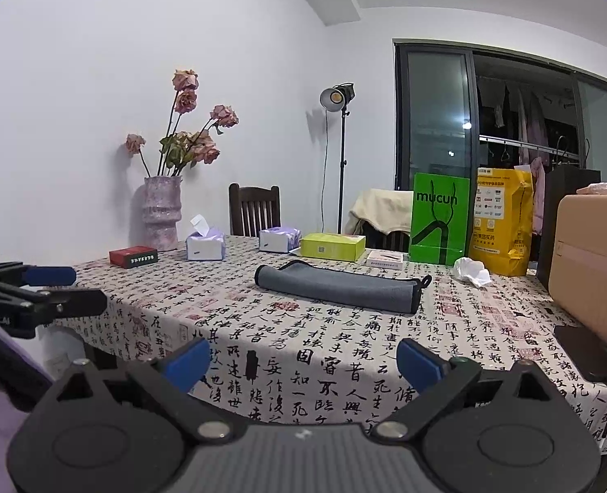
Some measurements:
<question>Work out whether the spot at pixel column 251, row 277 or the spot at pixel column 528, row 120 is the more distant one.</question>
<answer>Seen from the camera, of the spot at pixel column 251, row 277 and the spot at pixel column 528, row 120 the further one is the spot at pixel column 528, row 120.</answer>
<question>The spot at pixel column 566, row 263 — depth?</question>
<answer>Seen from the camera, the spot at pixel column 566, row 263 lies at a depth of 43.0cm.</answer>
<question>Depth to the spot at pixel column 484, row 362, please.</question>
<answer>From where the picture was taken, the spot at pixel column 484, row 362 is about 29.3cm away.</answer>
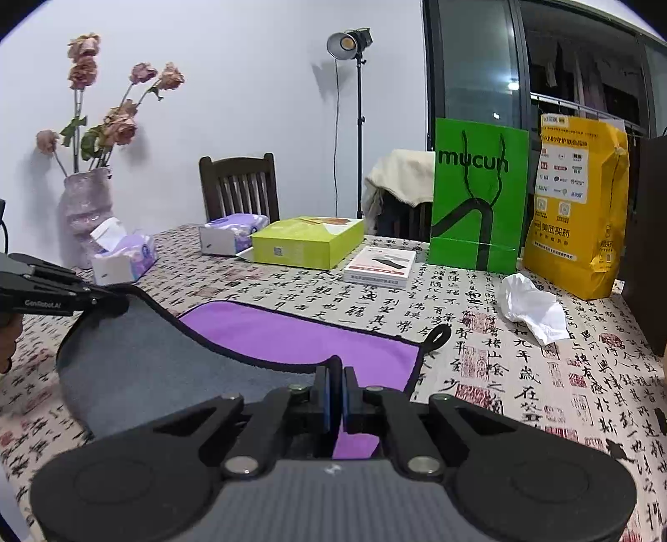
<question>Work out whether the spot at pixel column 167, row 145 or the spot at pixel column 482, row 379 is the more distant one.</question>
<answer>Seen from the camera, of the spot at pixel column 167, row 145 and the spot at pixel column 482, row 379 the further one is the spot at pixel column 167, row 145.</answer>
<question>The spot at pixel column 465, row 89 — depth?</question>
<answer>Seen from the camera, the spot at pixel column 465, row 89 lies at a depth of 155.0cm.</answer>
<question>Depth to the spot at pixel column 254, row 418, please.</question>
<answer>From where the picture was taken, the spot at pixel column 254, row 418 is about 7.4cm away.</answer>
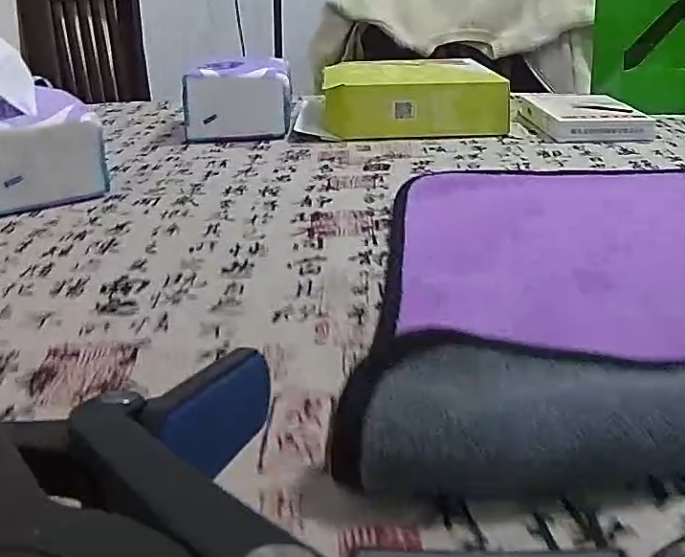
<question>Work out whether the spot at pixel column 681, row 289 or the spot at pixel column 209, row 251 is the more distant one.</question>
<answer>Seen from the camera, of the spot at pixel column 681, row 289 and the spot at pixel column 209, row 251 the further one is the spot at pixel column 209, row 251.</answer>
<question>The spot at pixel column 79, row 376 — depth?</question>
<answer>Seen from the camera, the spot at pixel column 79, row 376 lies at a depth of 27.0cm.</answer>
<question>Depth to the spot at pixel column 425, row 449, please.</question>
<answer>From where the picture was taken, the spot at pixel column 425, row 449 is about 18.9cm away.</answer>
